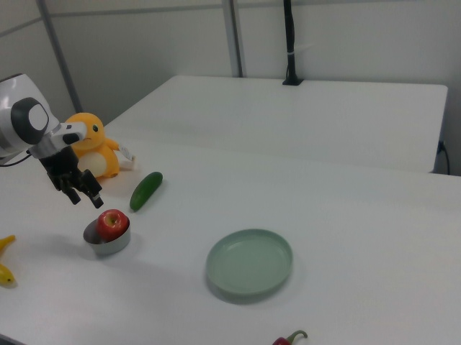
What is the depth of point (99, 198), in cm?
104.7
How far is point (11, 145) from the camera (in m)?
0.84
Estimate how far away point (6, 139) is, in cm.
83.3
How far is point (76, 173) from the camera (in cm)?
101.5
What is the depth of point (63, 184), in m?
1.05
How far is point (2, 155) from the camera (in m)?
0.86
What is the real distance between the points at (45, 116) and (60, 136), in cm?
6.8
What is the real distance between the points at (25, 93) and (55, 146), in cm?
12.8
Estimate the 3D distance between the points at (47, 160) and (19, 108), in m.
0.17
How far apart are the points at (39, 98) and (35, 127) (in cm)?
10.0
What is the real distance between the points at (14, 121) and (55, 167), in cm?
18.0
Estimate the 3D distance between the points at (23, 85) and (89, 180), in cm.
24.9
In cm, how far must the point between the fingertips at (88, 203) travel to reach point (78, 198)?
4.4
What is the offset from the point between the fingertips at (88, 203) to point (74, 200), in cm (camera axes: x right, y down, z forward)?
-4.0, -0.8, 1.7
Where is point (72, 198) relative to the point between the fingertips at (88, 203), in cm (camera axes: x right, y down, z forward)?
-4.4, -1.4, 1.2
